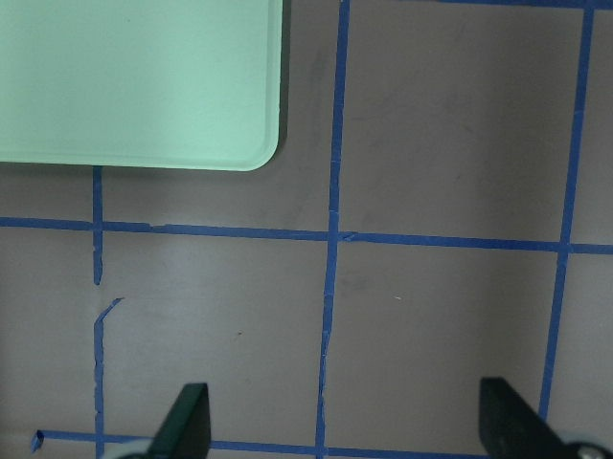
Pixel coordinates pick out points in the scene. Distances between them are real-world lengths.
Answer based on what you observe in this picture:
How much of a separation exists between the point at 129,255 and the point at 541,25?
0.469 metres

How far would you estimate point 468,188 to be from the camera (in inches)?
17.58

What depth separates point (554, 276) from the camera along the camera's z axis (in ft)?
1.494

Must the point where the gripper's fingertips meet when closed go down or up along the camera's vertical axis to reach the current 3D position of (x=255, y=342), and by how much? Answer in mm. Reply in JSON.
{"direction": "down", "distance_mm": 61}

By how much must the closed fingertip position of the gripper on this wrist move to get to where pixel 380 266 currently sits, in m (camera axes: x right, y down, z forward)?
(0.063, -0.021, 0.298)

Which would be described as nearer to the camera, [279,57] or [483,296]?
[279,57]

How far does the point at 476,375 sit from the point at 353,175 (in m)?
0.249

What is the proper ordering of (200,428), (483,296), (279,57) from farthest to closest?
(483,296) > (279,57) > (200,428)

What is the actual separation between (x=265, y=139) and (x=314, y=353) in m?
0.229

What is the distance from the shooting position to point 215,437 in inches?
19.14

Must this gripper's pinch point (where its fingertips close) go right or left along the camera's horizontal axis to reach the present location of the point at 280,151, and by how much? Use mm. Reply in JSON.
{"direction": "left", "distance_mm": 40}

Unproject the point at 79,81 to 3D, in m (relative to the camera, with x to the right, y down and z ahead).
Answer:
(-0.226, -0.148, 0.438)

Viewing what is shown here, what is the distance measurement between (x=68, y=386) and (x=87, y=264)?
5.49 inches

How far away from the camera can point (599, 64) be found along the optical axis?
0.428m

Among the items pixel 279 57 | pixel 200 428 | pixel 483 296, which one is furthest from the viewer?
pixel 483 296

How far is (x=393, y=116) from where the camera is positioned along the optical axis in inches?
17.30

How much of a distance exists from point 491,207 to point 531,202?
0.039 meters

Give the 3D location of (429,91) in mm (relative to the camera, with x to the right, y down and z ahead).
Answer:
(119, -137, 436)

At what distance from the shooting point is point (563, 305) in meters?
0.459

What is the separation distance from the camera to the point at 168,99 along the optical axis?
17.30 inches

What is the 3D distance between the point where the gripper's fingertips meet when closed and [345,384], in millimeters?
334

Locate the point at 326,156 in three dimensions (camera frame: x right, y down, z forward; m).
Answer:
(0.018, -0.075, 0.446)

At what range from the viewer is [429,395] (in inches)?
18.68

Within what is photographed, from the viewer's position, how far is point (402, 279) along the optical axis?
1.508ft

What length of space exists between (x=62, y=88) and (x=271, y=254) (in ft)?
0.871

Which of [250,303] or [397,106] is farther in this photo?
[250,303]

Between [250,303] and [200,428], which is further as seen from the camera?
[250,303]
